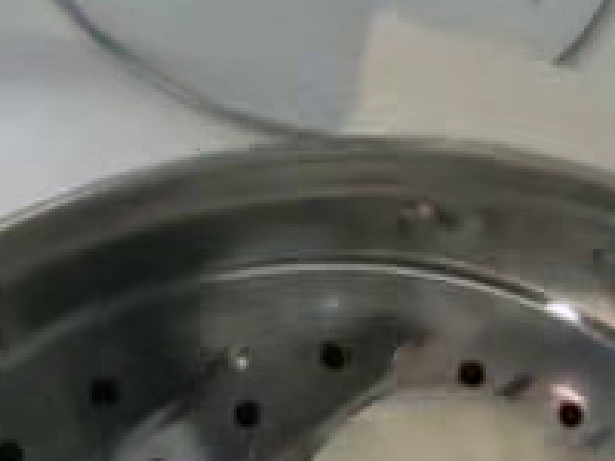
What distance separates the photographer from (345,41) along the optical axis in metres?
0.424

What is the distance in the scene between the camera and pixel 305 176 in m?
0.252

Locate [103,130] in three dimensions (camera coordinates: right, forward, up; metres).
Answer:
(-0.078, 0.407, 0.037)

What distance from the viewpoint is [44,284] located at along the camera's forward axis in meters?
0.245

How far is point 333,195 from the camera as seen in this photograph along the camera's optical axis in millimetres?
253

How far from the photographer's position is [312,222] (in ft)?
0.837

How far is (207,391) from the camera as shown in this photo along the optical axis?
255 mm

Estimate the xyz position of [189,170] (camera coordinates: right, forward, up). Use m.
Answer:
(-0.028, 0.250, 0.014)

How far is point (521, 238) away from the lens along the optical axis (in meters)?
0.250

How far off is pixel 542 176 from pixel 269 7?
20.8 centimetres

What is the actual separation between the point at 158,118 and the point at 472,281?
0.191 meters

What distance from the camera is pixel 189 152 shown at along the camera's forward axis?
40.7 centimetres

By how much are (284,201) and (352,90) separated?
0.174 m

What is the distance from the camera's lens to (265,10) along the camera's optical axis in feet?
1.390

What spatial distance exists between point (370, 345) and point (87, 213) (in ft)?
0.248

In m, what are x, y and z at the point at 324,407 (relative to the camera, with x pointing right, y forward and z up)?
(0.005, 0.254, -0.045)
